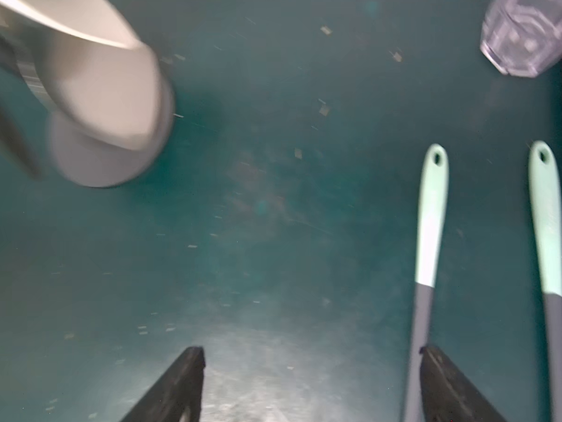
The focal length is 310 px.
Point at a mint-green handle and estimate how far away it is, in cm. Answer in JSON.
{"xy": [434, 177], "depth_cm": 26.8}
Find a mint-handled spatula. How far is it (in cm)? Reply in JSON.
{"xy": [543, 166], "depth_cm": 25.6}
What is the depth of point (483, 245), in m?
0.26
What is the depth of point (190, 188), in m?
0.31
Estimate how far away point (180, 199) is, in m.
0.31
